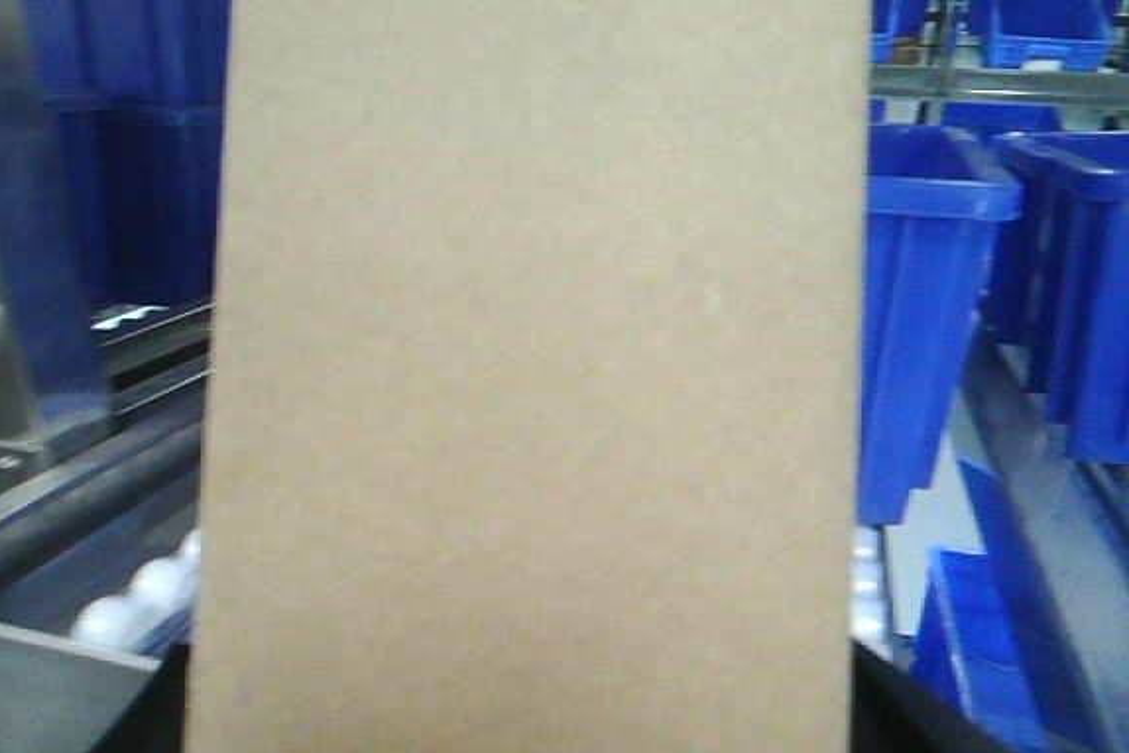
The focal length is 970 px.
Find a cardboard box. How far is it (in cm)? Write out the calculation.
Position in the image: (532, 472)
Endpoints: (204, 462), (855, 482)
Size in the image = √((855 − 204)² + (482 − 462)²) = 651 px
Actual size ≈ 5.7 cm
Distance = focal length × actual size / size in the image = 970 × 5.7 / 651 = 8.5 cm
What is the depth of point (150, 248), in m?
0.816
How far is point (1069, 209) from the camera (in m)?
0.558
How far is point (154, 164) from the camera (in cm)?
78.3
